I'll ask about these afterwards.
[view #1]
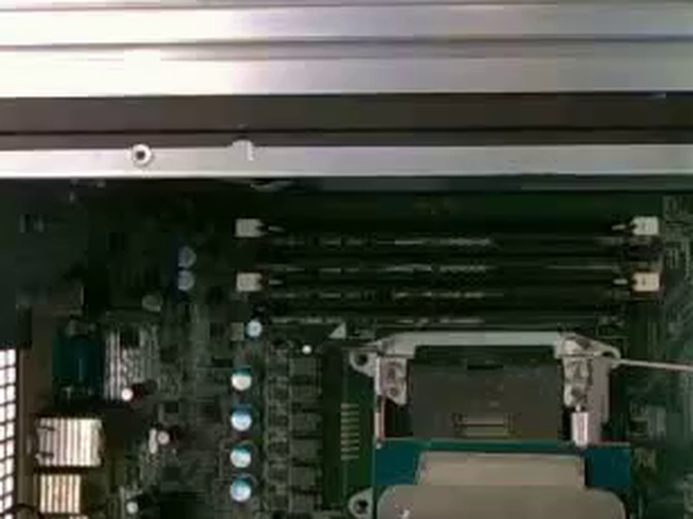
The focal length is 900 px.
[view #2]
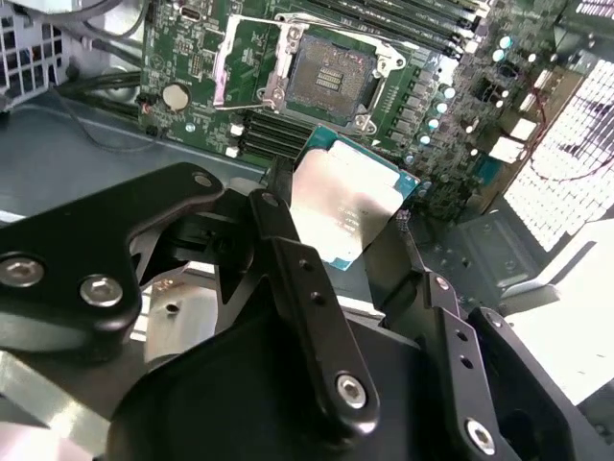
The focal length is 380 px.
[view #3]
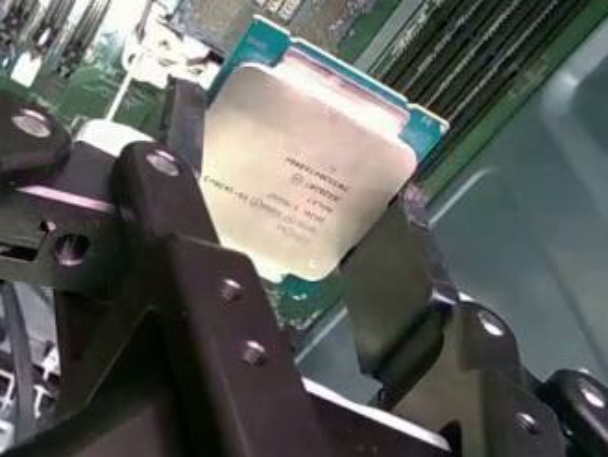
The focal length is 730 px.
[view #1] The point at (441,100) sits 19.5 centimetres from the camera.
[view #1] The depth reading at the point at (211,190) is 35.6 centimetres.
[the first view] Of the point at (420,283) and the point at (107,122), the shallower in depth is the point at (107,122).
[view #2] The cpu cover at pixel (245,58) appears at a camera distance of 29.0 centimetres.
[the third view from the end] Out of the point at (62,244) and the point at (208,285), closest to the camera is the point at (62,244).
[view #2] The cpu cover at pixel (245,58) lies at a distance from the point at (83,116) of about 14.8 centimetres.
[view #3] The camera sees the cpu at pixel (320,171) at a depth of 14.7 centimetres.
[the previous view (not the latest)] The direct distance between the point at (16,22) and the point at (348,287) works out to 27.2 centimetres.
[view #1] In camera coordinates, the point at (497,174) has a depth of 19.5 centimetres.
